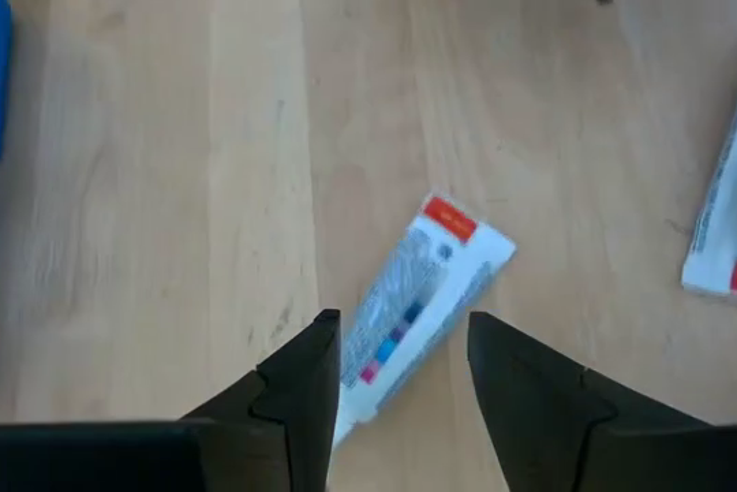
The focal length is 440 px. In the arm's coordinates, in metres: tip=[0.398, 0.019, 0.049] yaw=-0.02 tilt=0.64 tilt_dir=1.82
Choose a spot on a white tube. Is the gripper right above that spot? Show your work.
White tube: at (418, 308)
Where the gripper would land: (415, 339)
Gap right in the picture ≈ 0.001 m
Gap up in the picture ≈ 0.011 m
Picture right, in the arm's axes = (cos(yaw), sin(yaw)) = (cos(-0.02), sin(-0.02)) = (1.000, -0.020)
Picture up, in the arm's axes = (-sin(yaw), cos(yaw)) = (0.020, 1.000)
Move = gap right × picture right + gap up × picture up = 0.001 × (1.000, -0.020) + 0.011 × (0.020, 1.000) = (0.001, 0.011) m
Goal = tip + move = (0.398, 0.019) + (0.001, 0.011) = (0.399, 0.030) m
Distance to move = √(0.001² + 0.011²) = 0.011 m
Lined up (within 0.02 m)? 0.011 < 0.02, so yes
